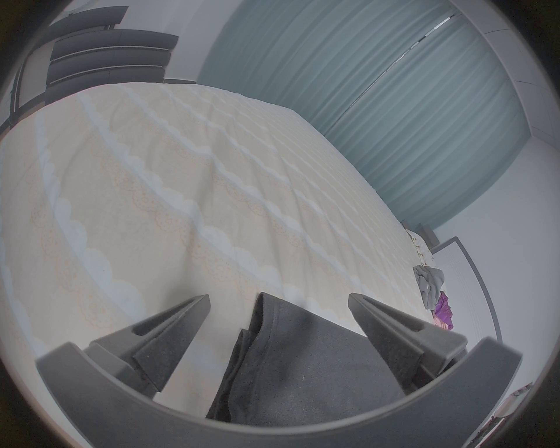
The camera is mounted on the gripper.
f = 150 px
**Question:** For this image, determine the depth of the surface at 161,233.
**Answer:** 9.1 centimetres

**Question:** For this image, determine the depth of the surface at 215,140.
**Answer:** 18.9 centimetres

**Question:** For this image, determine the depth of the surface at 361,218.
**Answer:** 38.3 centimetres

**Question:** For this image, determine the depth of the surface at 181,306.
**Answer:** 6.7 centimetres

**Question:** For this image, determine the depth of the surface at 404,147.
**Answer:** 105.7 centimetres

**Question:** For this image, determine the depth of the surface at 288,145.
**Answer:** 35.1 centimetres

